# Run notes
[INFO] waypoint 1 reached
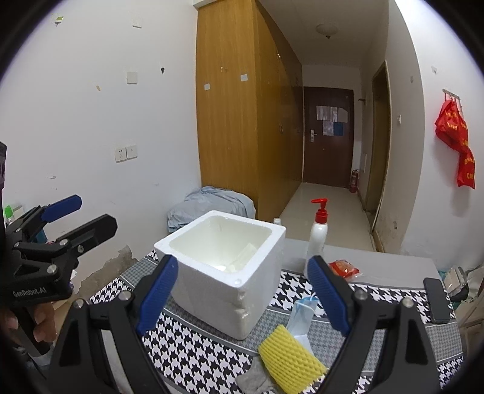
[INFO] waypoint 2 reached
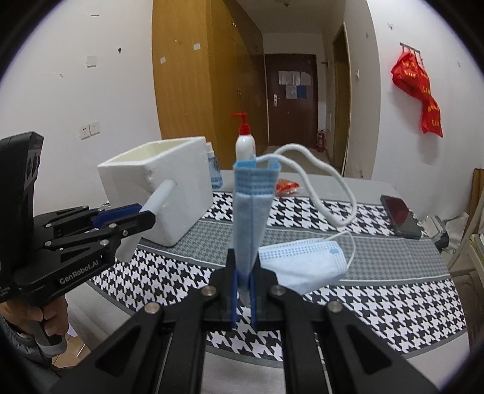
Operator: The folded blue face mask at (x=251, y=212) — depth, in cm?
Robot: 7.3cm
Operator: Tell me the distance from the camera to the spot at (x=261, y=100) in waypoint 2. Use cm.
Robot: 296.5cm
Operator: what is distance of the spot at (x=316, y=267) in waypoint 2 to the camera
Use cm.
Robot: 12.6cm
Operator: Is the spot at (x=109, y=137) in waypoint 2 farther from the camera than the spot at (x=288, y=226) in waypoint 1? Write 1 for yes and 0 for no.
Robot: 0
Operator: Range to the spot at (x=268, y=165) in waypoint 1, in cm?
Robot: 172.8cm
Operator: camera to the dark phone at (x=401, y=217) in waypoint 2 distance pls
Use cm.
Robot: 31.2cm
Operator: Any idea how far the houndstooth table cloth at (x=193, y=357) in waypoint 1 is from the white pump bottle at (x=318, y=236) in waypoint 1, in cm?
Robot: 34.9cm
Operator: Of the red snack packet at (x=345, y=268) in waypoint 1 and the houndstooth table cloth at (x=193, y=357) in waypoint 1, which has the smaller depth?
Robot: The houndstooth table cloth
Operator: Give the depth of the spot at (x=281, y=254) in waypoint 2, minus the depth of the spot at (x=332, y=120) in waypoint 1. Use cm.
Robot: -295.2cm
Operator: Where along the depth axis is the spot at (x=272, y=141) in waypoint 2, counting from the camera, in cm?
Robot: 379.5cm
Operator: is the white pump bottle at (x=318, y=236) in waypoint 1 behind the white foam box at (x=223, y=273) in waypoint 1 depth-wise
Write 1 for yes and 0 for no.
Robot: 1
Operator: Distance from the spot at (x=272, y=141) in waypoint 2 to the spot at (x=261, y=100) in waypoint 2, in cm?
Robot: 101.9cm
